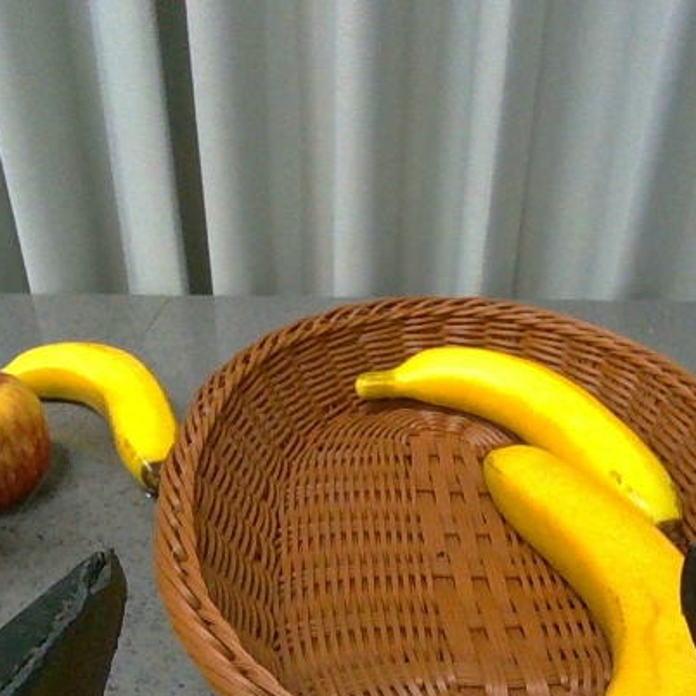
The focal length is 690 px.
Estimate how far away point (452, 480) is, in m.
0.37
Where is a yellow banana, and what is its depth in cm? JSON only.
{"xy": [504, 388], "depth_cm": 38.8}
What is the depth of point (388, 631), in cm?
27.9
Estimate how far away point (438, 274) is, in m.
0.66
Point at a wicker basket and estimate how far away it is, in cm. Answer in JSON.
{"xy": [354, 596], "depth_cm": 29.5}
